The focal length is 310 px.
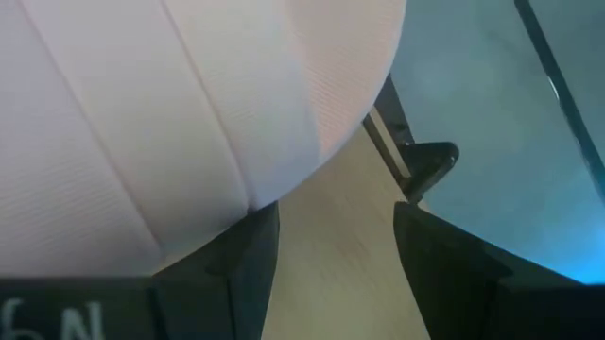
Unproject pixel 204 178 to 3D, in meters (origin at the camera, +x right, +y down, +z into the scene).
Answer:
(-0.026, 0.003, 0.082)

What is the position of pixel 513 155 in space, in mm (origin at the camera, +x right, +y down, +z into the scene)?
(1011, -60, 1432)

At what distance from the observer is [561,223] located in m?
1.51

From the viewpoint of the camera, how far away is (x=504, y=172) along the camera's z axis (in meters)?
1.42

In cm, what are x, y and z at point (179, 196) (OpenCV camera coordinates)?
(-3.3, 0.8, 8.1)

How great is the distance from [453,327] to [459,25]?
1.61 meters

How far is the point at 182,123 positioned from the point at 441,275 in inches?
3.04

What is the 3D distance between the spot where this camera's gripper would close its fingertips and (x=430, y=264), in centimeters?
3.8

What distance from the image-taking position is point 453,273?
71 mm

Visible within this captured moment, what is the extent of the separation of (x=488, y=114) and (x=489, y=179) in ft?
0.99

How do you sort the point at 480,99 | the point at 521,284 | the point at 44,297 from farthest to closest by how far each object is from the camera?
1. the point at 480,99
2. the point at 521,284
3. the point at 44,297

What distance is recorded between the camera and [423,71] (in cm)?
129.9

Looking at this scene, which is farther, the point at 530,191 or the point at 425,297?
the point at 530,191

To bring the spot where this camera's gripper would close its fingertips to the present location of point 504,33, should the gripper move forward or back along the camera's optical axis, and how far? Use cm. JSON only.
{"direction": "forward", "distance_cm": 130.1}

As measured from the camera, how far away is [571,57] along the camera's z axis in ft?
4.96

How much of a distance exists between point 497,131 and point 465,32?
18.88 inches

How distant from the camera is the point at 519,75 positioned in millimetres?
1437

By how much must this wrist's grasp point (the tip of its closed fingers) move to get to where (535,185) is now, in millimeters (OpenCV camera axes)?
(1132, 68, 1357)

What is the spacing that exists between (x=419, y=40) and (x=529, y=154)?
789mm

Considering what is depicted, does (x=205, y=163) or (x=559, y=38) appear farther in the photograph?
(x=559, y=38)

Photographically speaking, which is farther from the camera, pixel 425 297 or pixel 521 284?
pixel 425 297

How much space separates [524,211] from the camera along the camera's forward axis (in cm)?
144.4

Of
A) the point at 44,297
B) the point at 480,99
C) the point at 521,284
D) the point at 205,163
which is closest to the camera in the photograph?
the point at 44,297

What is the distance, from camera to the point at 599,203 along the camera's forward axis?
157.4 cm

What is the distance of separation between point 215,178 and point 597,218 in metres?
2.19

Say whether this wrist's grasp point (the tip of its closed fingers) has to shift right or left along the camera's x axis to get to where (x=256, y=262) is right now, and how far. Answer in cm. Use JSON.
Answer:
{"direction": "left", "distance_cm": 2.2}

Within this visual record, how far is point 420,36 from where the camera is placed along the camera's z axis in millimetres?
1298
